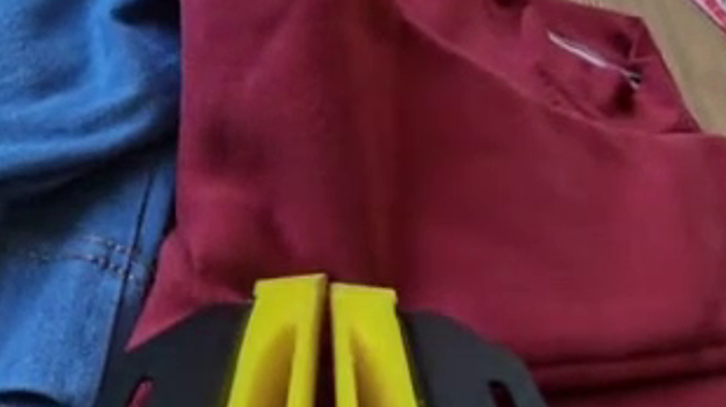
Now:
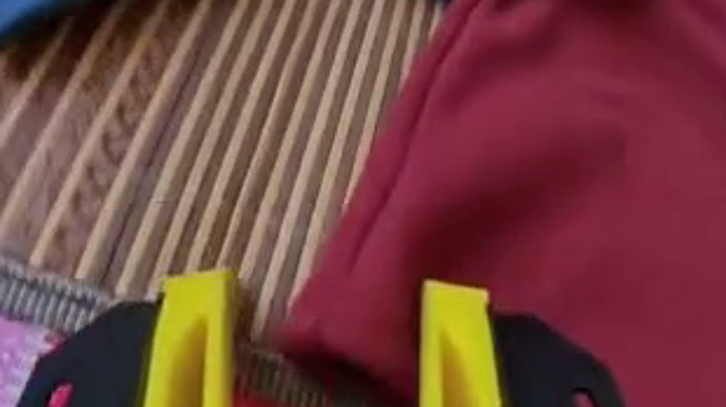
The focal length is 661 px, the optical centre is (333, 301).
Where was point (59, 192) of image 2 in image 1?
out of view
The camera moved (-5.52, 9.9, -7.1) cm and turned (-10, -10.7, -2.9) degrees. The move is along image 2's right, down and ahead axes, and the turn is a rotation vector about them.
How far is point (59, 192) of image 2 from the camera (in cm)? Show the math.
Match in image 1: out of view, so can't triangulate
Depth by eye ≈ 16.3 cm
